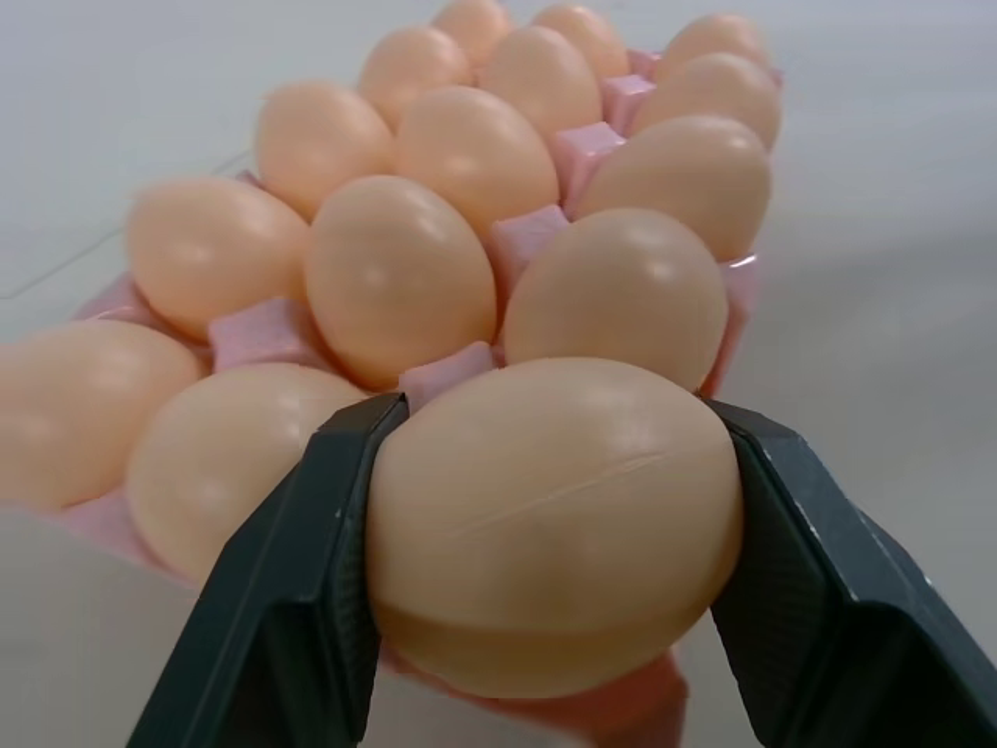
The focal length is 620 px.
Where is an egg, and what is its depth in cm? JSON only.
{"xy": [556, 522], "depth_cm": 6.4}
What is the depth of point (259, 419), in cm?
9.0
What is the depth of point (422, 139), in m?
0.132
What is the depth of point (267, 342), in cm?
11.4
